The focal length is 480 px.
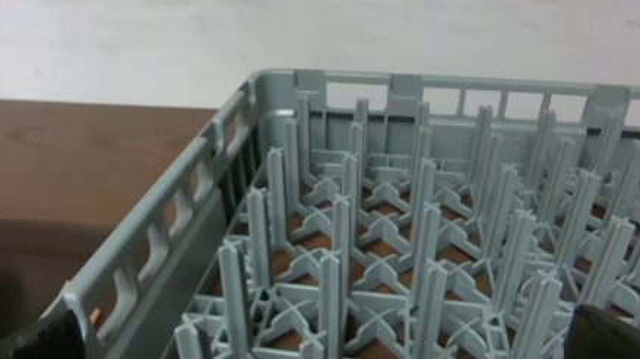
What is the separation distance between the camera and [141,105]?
65.6 cm

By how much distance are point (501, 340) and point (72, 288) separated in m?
0.239

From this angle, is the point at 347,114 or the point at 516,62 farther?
the point at 516,62

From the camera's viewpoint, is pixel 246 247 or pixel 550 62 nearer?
pixel 246 247

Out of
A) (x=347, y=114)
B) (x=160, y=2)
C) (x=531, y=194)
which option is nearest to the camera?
(x=531, y=194)

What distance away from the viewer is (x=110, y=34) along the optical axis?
2.005 ft

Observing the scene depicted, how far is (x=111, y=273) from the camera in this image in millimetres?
229

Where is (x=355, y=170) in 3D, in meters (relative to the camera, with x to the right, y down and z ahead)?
(0.028, -0.008, 0.373)

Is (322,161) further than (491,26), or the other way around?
(491,26)

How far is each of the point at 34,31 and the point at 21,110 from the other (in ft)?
0.351

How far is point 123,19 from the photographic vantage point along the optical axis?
59.9cm

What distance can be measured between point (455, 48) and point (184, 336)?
47.8 cm

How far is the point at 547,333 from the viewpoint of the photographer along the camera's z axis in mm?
93

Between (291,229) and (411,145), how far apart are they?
162 mm

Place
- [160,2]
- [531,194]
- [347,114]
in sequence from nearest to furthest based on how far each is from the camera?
1. [531,194]
2. [347,114]
3. [160,2]

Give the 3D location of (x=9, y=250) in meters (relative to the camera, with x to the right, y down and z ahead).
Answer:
(-0.249, 0.057, 0.382)

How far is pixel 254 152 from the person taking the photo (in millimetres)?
462

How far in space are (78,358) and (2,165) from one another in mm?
512

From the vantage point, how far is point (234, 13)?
57.6cm

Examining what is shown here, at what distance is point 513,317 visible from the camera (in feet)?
0.984

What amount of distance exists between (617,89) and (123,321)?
44.7 centimetres

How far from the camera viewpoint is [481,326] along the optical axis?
298 millimetres

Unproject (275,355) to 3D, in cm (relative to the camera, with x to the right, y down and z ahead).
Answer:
(-2.6, 10.3, 28.0)
